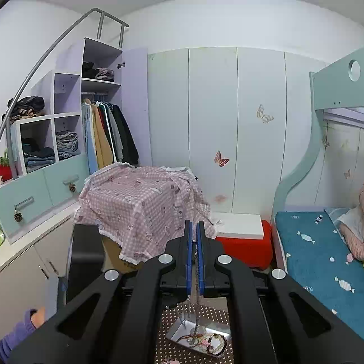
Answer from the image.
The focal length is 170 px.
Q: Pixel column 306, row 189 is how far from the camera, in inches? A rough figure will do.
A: Approximately 48 inches
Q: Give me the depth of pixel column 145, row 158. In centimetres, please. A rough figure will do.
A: Approximately 151 centimetres
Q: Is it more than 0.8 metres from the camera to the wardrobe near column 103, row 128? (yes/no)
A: Yes
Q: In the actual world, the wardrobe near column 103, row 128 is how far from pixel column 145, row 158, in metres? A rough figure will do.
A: Approximately 0.48 metres
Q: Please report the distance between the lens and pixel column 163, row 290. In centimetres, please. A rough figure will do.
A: Approximately 7 centimetres
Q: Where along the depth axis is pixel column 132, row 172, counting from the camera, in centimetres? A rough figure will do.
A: Approximately 129 centimetres
